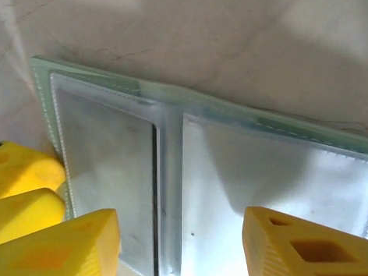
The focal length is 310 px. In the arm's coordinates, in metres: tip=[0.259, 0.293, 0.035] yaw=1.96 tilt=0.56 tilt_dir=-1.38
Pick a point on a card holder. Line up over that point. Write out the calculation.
Card holder: pixel (241, 117)
Where the gripper would land: (199, 202)
Offset right in the picture ≈ 0.011 m
Offset up in the picture ≈ 0.032 m
Picture right, in the arm's axes = (cos(yaw), sin(yaw)) = (cos(1.96), sin(1.96)) = (-0.379, 0.925)
Picture up, in the arm's axes = (-sin(yaw), cos(yaw)) = (-0.925, -0.379)
Move = offset right × picture right + offset up × picture up = 0.011 × (-0.379, 0.925) + 0.032 × (-0.925, -0.379) = (-0.034, -0.002) m
Target = tip + move = (0.259, 0.293) + (-0.034, -0.002) = (0.225, 0.291) m
Distance to move = √((-0.034)² + (-0.002)²) = 0.034 m
Already lined up (within 0.02 m)? 0.034 ≥ 0.02, so no
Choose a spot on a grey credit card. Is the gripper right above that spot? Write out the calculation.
Grey credit card: pixel (104, 179)
Where the gripper would land: (199, 202)
Offset right in the picture ≈ -0.048 m
Offset up in the picture ≈ -0.008 m (measured in the arm's xy plane; from this camera angle, the point appears above the landing spot)
Picture right, in the arm's axes = (cos(yaw), sin(yaw)) = (cos(1.96), sin(1.96)) = (-0.379, 0.925)
Picture up, in the arm's axes = (-sin(yaw), cos(yaw)) = (-0.925, -0.379)
Move = offset right × picture right + offset up × picture up = -0.048 × (-0.379, 0.925) + (-0.008) × (-0.925, -0.379) = (0.026, -0.041) m
Target = tip + move = (0.259, 0.293) + (0.026, -0.041) = (0.285, 0.252) m
Distance to move = √(0.026² + (-0.041)²) = 0.049 m
Lined up (within 0.02 m)? 0.049 ≥ 0.02, so no
